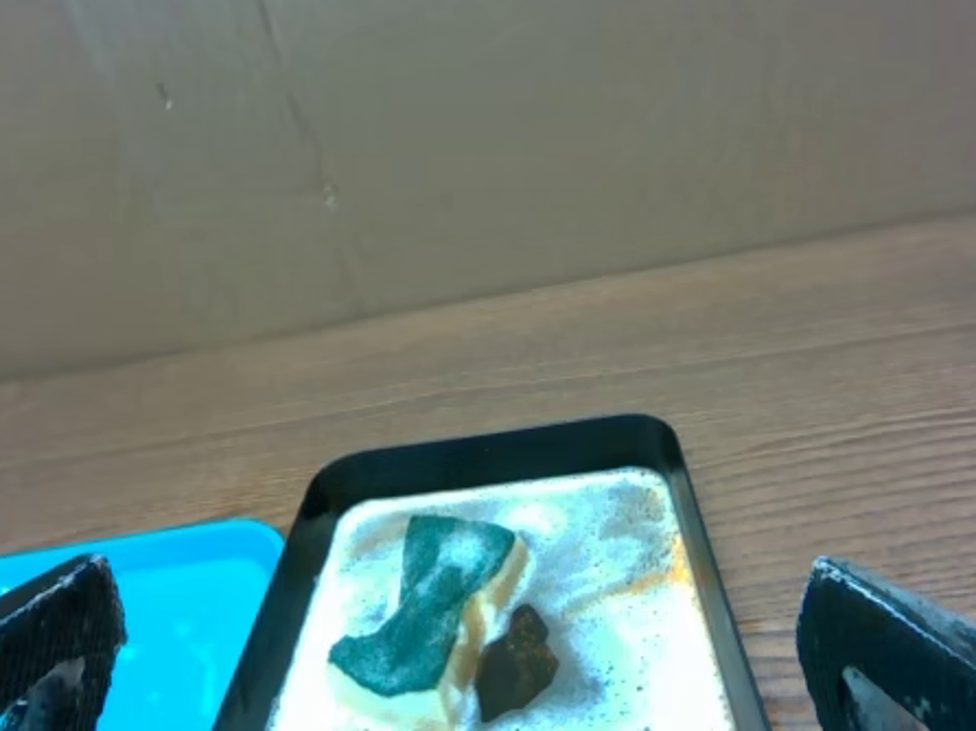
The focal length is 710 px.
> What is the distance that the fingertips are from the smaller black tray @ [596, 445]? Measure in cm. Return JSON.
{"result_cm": 28.2}
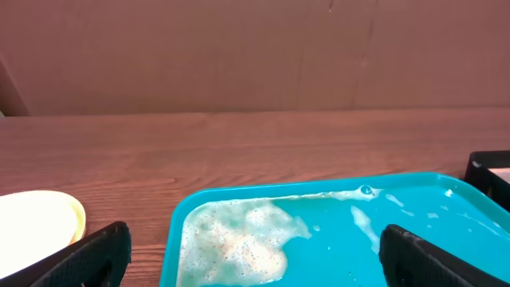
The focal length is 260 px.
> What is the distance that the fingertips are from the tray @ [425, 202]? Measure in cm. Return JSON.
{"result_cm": 35.2}
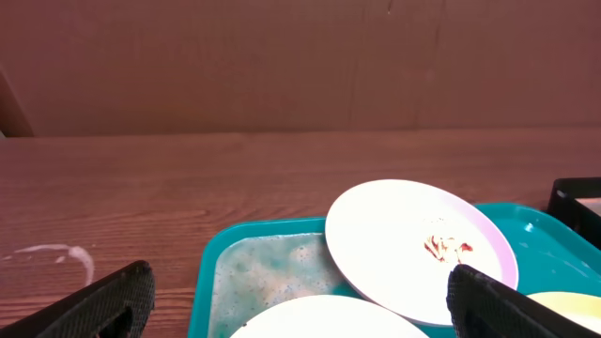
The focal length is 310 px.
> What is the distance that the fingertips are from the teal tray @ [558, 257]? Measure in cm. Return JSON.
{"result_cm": 37.1}
